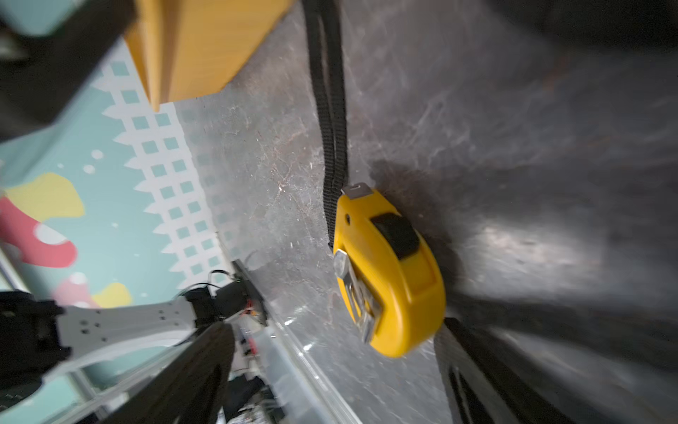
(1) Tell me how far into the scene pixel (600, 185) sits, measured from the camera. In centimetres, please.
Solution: About 6 cm from the camera.
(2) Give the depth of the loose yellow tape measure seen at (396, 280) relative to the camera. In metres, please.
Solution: I'd say 0.07 m.
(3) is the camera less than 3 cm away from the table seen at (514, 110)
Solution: No
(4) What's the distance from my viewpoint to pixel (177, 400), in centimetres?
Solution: Roughly 7 cm.
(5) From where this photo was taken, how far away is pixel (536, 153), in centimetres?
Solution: Pixel (536, 153) sits about 6 cm away.
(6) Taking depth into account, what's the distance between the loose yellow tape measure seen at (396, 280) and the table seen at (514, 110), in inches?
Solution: My estimate is 2 in.
